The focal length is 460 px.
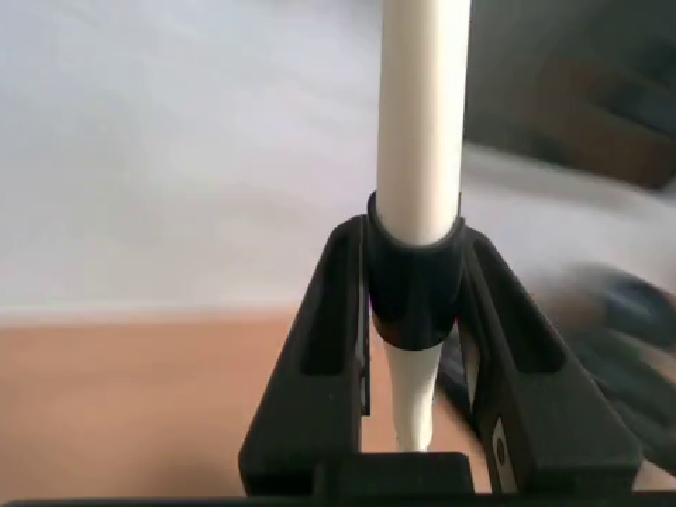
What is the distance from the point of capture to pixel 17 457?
48.7 centimetres

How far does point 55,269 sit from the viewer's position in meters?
0.668

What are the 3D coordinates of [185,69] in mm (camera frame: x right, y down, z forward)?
(-188, -227, 578)

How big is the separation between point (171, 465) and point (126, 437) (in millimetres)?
64

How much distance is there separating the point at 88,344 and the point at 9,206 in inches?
7.96

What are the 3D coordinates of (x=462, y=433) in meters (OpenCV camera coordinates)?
(0.203, 0.293, 0.724)

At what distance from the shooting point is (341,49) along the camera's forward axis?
636 mm

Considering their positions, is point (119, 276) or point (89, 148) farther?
point (119, 276)

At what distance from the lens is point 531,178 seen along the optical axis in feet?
2.594

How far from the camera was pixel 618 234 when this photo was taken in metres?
1.179

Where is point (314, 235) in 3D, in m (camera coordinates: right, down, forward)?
(-0.040, -0.031, 0.810)

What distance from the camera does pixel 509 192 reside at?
0.943 m

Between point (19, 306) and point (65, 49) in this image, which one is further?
point (19, 306)

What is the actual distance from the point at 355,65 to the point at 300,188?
204 millimetres

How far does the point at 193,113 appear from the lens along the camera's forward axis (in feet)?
2.008

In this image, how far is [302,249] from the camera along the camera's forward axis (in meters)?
0.818

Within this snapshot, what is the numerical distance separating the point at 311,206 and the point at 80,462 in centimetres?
46.7

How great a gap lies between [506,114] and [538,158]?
11.7cm

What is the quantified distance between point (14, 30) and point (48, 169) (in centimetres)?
15.8

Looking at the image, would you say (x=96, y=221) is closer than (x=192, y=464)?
No

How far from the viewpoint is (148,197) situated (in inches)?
25.86
